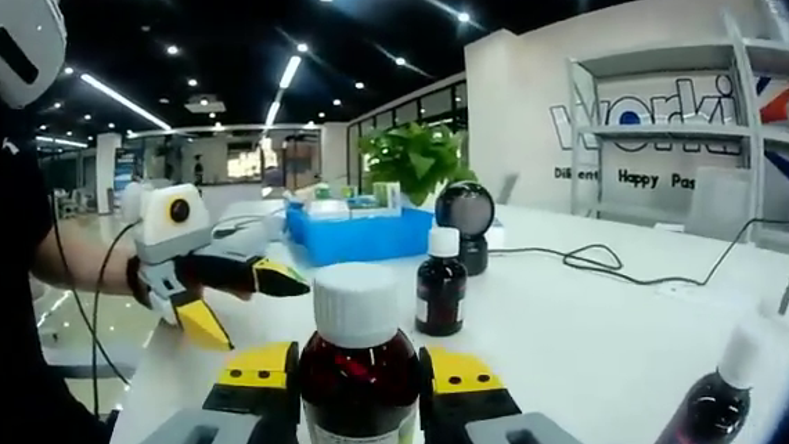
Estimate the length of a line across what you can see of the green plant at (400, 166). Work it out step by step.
Actual size ≈ 26.8 cm
Opposite edges: (369, 176), (458, 150)
Apparent size = √((458 − 369)² + (176 − 150)²) = 93 px
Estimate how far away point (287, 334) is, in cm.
25.9
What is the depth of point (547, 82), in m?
2.42
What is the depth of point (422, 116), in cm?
504.5
